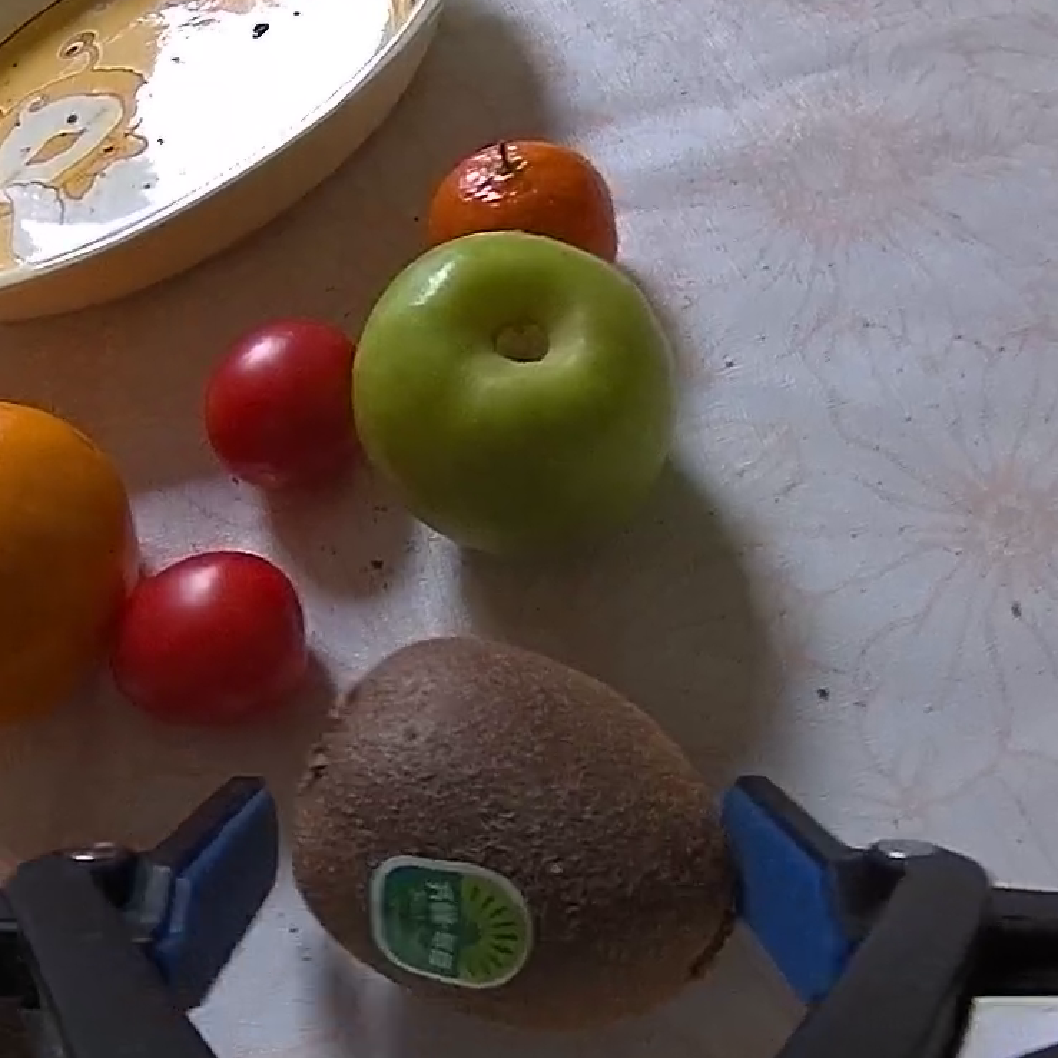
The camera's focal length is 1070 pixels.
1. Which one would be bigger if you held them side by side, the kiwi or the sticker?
kiwi
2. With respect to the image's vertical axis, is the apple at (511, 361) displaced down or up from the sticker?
up
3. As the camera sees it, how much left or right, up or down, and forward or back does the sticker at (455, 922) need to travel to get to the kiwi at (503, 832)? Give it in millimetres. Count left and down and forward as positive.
(-5, -11, 1)
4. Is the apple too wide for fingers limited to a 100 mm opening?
No.
